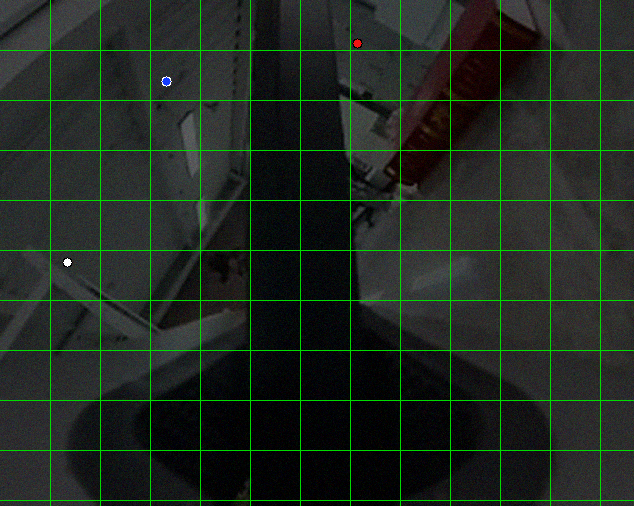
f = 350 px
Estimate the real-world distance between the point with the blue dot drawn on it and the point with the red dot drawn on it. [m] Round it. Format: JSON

{"answer_m": 1.9}

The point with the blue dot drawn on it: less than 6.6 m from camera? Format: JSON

{"answer": true}

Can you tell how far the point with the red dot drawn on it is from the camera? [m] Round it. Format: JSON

{"answer_m": 2.9}

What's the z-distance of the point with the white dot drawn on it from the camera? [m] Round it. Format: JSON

{"answer_m": 3.2}

